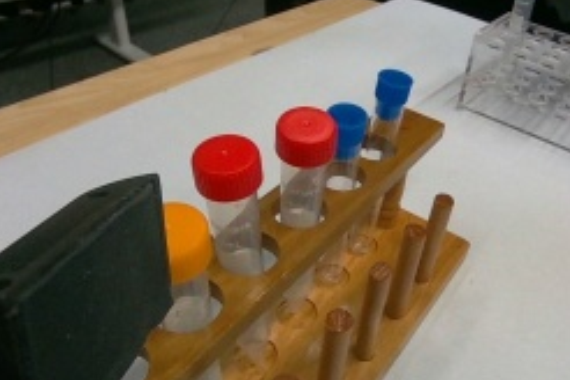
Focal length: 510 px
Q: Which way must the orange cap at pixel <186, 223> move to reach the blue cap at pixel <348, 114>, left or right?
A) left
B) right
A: B) right
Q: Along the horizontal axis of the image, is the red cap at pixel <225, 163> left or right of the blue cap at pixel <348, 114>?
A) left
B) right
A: A) left
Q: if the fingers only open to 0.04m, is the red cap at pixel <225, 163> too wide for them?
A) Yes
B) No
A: B) No
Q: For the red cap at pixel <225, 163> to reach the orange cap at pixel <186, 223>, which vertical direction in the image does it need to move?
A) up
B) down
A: B) down
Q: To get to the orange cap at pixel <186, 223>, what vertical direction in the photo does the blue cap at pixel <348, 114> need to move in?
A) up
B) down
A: B) down
